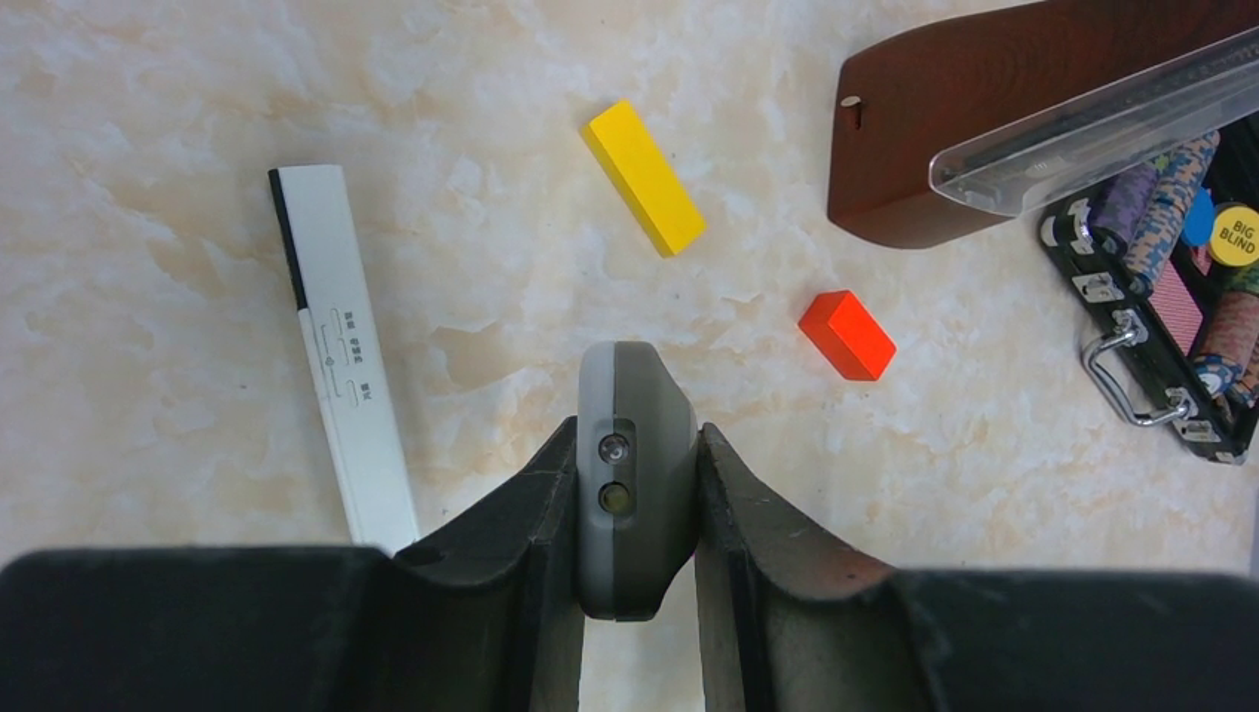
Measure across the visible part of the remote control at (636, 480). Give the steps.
Real size ≈ 4.7 cm
Edge pixels: (636, 341), (636, 620)
Size in the image = 620 - 341 = 279 px
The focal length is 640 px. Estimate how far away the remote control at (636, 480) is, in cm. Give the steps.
Depth = focal length · real size / size in the image = 640 · 4.7 / 279 = 10.8 cm
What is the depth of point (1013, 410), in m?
0.459
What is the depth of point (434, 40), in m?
0.280
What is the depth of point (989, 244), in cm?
44.7
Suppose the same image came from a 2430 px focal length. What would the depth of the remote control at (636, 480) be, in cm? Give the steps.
Depth = focal length · real size / size in the image = 2430 · 4.7 / 279 = 40.9 cm
